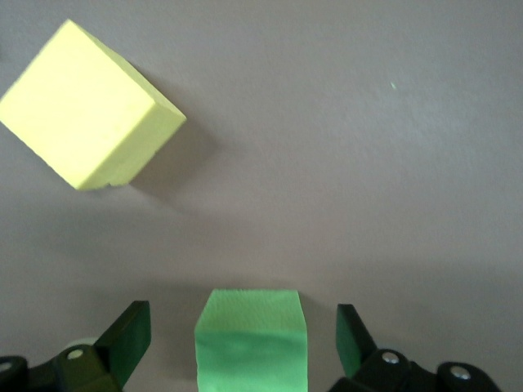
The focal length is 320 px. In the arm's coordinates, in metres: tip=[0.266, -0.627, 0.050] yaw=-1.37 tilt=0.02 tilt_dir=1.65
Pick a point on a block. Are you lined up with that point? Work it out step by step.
Block: pixel (80, 106)
Going straight down, the gripper lands at: (251, 280)
Gap right in the image: about -0.078 m
Gap up in the image: about 0.111 m
Image right, in the arm's axes = (cos(yaw), sin(yaw)) = (cos(-1.37), sin(-1.37)) = (0.199, -0.980)
Image up, in the arm's axes = (-sin(yaw), cos(yaw)) = (0.980, 0.199)
Move = gap right * image right + gap up * image up = -0.078 * (0.199, -0.980) + 0.111 * (0.980, 0.199) = (0.093, 0.099) m
New position = tip + move = (0.266, -0.627) + (0.093, 0.099) = (0.359, -0.528) m
Distance to move = sqrt(0.093^2 + 0.099^2) = 0.136 m
Lined up (within 0.02 m)? 0.136 >= 0.02, so no
